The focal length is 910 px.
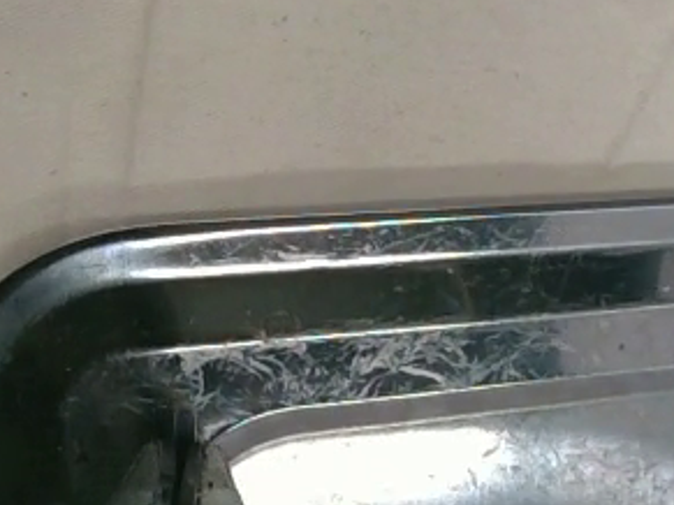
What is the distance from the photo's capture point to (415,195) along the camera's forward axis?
0.16 metres

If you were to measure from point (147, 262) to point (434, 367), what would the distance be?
55 millimetres

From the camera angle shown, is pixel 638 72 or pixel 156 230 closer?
pixel 156 230

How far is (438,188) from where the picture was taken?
15.8 centimetres

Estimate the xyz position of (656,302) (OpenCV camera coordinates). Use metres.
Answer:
(0.060, 0.010, 0.177)

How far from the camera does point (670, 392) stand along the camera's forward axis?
182mm

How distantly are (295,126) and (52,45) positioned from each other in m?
0.04

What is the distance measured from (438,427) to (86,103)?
84 millimetres

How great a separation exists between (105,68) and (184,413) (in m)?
0.06

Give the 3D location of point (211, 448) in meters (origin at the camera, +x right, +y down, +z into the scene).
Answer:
(-0.019, 0.030, 0.137)

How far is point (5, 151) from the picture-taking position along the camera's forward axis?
5.22 inches

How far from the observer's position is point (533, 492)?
0.17m

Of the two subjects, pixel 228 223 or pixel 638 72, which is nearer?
pixel 228 223

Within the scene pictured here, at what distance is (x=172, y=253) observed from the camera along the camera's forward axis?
14.1 cm

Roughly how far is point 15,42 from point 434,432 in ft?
0.32

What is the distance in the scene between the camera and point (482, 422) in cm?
16.8

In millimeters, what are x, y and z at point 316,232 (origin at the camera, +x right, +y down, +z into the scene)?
(-4, -3, 149)

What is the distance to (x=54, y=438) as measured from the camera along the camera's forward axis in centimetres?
13.9

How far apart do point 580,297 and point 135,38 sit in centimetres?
9.2

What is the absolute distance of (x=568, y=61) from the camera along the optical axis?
164 millimetres
